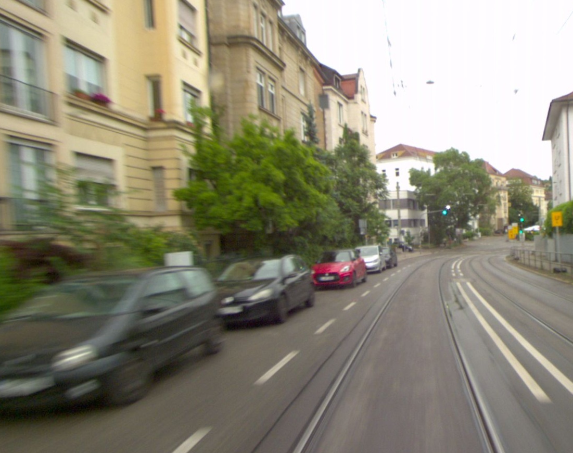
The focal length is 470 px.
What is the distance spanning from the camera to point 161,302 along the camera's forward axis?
689cm

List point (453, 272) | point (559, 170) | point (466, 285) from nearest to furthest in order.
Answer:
point (466, 285) → point (453, 272) → point (559, 170)

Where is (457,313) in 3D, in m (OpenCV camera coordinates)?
(3.89, 1.95, 10.05)

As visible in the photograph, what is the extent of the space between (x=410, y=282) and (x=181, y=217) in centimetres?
933

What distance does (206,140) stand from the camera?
874 inches

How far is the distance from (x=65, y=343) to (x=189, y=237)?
12.9 m

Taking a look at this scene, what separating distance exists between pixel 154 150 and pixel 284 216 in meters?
5.87

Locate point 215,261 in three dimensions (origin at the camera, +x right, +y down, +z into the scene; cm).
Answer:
(-239, 136, 1934)

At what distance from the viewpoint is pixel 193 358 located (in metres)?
7.26

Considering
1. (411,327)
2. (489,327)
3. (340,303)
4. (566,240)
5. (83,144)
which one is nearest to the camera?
(489,327)

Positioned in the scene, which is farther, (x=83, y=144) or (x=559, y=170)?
(x=559, y=170)

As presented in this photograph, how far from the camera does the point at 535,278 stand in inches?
674

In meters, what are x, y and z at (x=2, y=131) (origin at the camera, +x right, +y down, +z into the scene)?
(-6.18, -2.13, 13.12)

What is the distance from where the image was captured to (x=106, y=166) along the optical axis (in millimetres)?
18428

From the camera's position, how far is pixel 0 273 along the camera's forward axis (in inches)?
398

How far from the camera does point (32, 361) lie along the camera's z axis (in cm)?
533

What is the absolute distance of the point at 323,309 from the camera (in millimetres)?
12745

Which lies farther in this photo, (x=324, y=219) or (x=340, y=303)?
(x=324, y=219)

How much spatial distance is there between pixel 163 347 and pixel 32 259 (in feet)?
18.9

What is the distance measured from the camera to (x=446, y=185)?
6930 centimetres

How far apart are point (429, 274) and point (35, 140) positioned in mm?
16016

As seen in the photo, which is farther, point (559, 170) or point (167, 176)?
point (559, 170)

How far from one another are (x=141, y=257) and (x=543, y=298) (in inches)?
475
